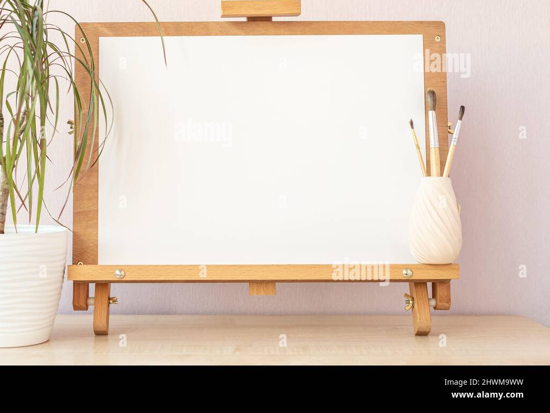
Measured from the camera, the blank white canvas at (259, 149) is 1061 mm away.
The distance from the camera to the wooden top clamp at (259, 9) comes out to 1053 mm.
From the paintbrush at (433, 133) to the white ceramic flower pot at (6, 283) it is 568 mm.
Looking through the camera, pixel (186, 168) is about 1058 mm away.
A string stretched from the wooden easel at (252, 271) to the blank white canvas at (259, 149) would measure 160 mm.
